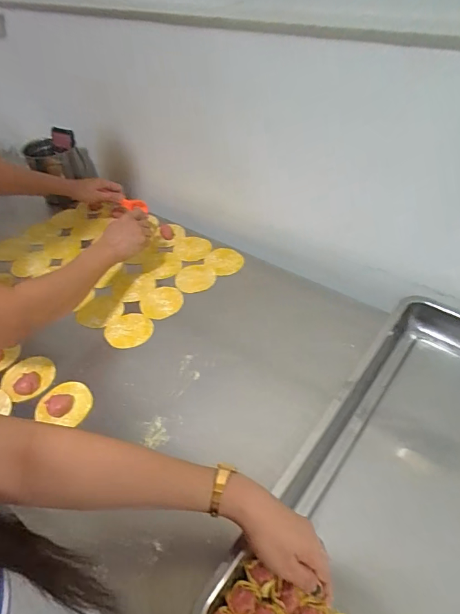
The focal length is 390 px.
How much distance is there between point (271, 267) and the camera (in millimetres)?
827

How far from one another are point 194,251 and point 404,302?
17.00 inches

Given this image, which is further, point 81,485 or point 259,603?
point 259,603

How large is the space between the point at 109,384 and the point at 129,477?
0.28 m

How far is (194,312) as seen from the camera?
28.74 inches

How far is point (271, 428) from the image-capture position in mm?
581

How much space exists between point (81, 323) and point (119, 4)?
0.55 m

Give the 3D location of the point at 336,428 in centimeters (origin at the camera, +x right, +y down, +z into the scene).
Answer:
(14.3, 16.3, 52.6)

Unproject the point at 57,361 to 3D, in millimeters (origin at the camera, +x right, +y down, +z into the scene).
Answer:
(-293, 93, 667)

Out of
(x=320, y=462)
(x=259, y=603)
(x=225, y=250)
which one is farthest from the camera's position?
(x=225, y=250)

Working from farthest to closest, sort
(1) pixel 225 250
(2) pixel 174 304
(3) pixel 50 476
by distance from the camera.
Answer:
(1) pixel 225 250
(2) pixel 174 304
(3) pixel 50 476

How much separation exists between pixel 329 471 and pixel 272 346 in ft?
0.74

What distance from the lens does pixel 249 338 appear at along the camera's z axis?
2.274ft

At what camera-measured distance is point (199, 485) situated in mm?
374

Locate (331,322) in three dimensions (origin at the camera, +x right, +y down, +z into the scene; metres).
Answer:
(0.180, 0.027, 0.697)

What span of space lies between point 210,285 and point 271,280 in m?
0.12

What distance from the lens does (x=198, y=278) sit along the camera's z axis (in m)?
0.79

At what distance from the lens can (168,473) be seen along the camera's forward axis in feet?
1.22

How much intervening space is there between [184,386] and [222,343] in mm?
106

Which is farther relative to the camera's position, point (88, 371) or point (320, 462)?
point (88, 371)

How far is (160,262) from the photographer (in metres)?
0.85

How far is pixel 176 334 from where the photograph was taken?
0.69 metres

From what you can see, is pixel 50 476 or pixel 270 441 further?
pixel 270 441
